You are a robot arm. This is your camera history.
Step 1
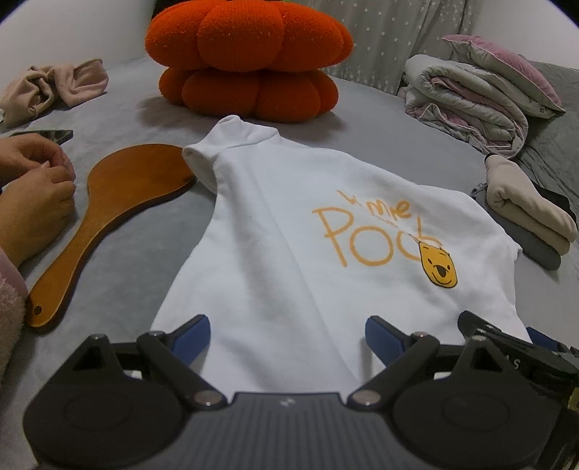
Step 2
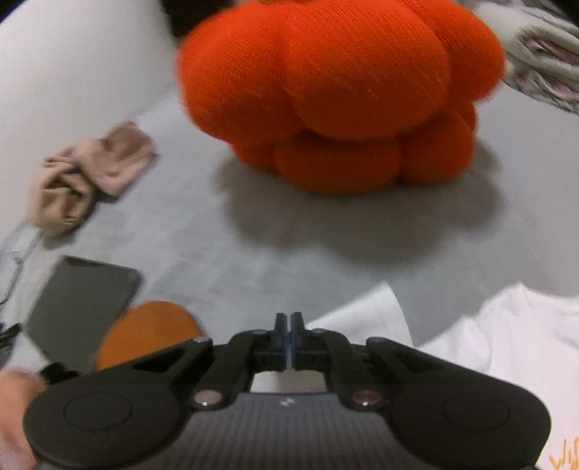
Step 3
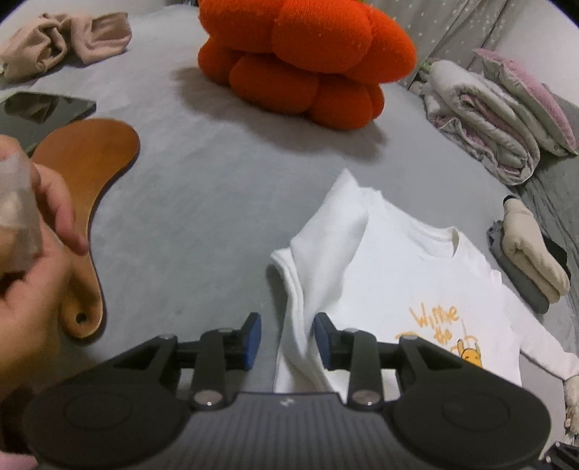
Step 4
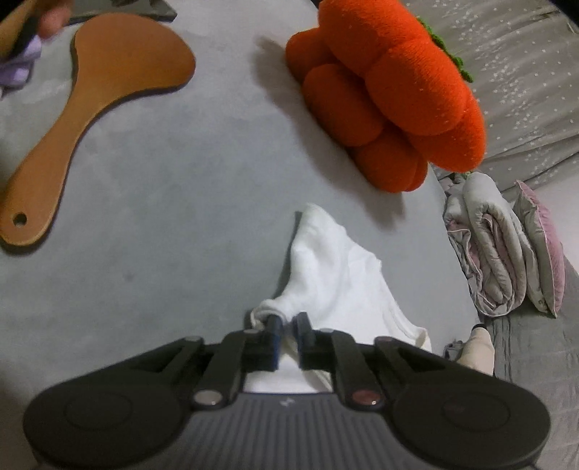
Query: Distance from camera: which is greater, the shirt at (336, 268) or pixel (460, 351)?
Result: Pixel (460, 351).
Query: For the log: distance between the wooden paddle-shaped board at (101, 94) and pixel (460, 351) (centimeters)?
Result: 61.0 centimeters.
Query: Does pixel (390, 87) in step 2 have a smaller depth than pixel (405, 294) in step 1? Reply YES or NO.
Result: YES.
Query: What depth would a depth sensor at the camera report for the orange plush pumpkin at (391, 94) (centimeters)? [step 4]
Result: 24.6 centimeters.
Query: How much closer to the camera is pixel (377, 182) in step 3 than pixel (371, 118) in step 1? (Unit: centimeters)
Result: 23.6 centimeters.
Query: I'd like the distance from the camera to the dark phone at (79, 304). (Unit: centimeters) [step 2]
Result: 27.0 centimeters.
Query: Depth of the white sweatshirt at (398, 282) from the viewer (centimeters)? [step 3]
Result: 23.1 centimeters.
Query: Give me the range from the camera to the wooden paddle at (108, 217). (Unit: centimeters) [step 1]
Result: 18.4 centimeters.
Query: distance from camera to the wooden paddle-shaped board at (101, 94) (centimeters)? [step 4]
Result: 12.1 centimeters.
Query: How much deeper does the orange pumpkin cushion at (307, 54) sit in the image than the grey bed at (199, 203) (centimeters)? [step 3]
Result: 3.5 centimeters.
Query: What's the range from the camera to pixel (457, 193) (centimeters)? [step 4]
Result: 115.1 centimeters.
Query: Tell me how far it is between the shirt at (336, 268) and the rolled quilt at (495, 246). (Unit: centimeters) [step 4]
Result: 88.7 centimeters.
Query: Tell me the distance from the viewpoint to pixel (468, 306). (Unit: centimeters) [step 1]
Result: 18.4 centimeters.
